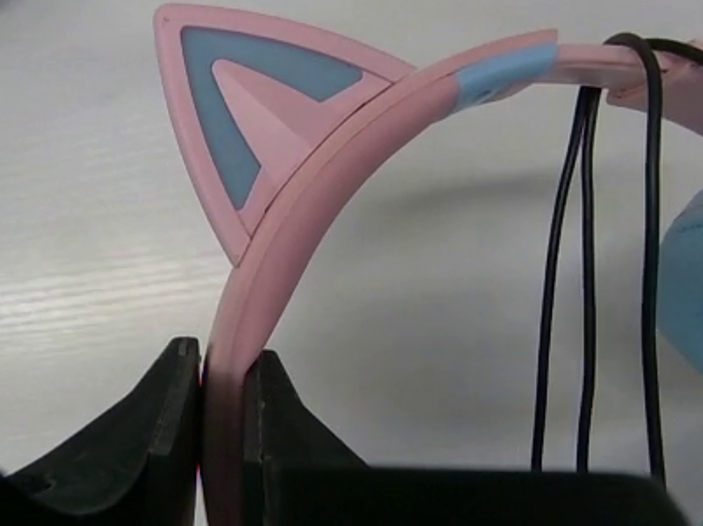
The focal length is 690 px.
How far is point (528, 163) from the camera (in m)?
0.297
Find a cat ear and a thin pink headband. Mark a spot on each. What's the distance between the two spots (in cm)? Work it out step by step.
Cat ear: pixel (258, 86), depth: about 13.5 cm
Thin pink headband: pixel (319, 144), depth: about 13.5 cm
Offset across the image: about 1.7 cm
Depth offset = 13.5 - 13.5 = 0.0 cm
Straight-line distance = sqrt(offset across the image^2 + depth offset^2) = sqrt(1.7^2 + 0.0^2) = 1.7 cm
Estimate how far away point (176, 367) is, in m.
0.126
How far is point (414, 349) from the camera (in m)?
0.297
